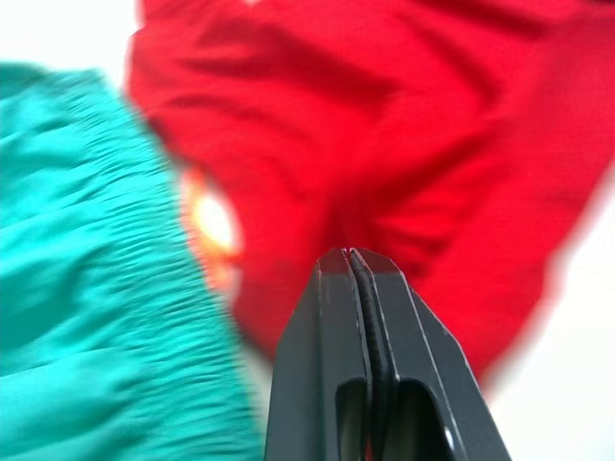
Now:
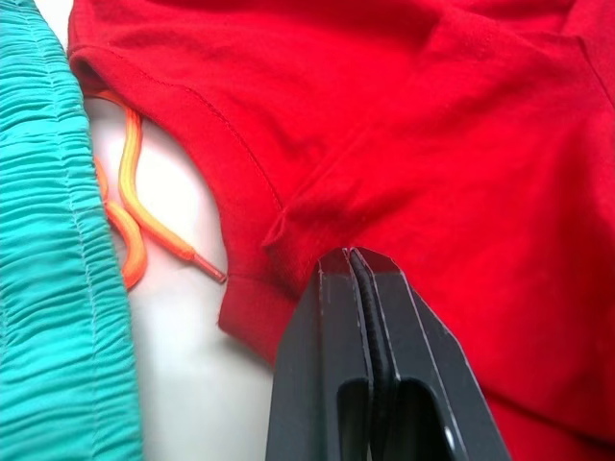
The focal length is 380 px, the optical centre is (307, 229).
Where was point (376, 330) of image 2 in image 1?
on the gripper
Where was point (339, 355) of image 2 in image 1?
on the gripper
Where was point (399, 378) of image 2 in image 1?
on the gripper
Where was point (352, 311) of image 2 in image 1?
on the gripper
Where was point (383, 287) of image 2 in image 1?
on the gripper
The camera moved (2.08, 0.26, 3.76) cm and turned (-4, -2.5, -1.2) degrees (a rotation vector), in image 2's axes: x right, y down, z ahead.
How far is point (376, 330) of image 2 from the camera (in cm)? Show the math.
Same point in image 1: it moves with the camera, so can't triangulate
Estimated depth ~ 6.4 cm
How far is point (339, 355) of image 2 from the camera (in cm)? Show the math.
Same point in image 1: it moves with the camera, so can't triangulate
Estimated depth ~ 5.9 cm
